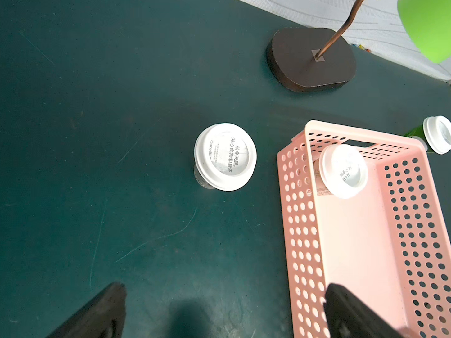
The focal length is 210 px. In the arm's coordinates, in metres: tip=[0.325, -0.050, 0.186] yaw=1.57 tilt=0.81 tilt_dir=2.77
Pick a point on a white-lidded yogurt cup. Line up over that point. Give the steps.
White-lidded yogurt cup: pixel (224, 147)
Going straight down, the gripper lands at: (175, 262)
Error right in the image ≈ 0.039 m
Error up in the image ≈ 0.119 m
Image right, in the arm's axes = (cos(yaw), sin(yaw)) = (cos(1.57), sin(1.57)) = (0.001, 1.000)
Image up, in the arm's axes = (-sin(yaw), cos(yaw)) = (-1.000, 0.001)
Move = error right · image right + error up · image up = 0.039 · (0.001, 1.000) + 0.119 · (-1.000, 0.001) = (-0.119, 0.039) m
New position = tip + move = (0.325, -0.050) + (-0.119, 0.039) = (0.206, -0.011) m
Distance to move = √((-0.119)² + 0.039²) = 0.125 m
Lined up before the move (within 0.02 m)? 0.125 ≥ 0.02, so no
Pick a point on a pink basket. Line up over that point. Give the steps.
Pink basket: pixel (371, 243)
Going straight down, the gripper lands at: (175, 262)
Error right in the image ≈ 0.337 m
Error up in the image ≈ 0.019 m
Image right, in the arm's axes = (cos(yaw), sin(yaw)) = (cos(1.57), sin(1.57)) = (0.001, 1.000)
Image up, in the arm's axes = (-sin(yaw), cos(yaw)) = (-1.000, 0.001)
Move = error right · image right + error up · image up = 0.337 · (0.001, 1.000) + 0.019 · (-1.000, 0.001) = (-0.019, 0.337) m
New position = tip + move = (0.325, -0.050) + (-0.019, 0.337) = (0.306, 0.287) m
Distance to move = √((-0.019)² + 0.337²) = 0.338 m
Lined up before the move (within 0.02 m)? 0.338 ≥ 0.02, so no
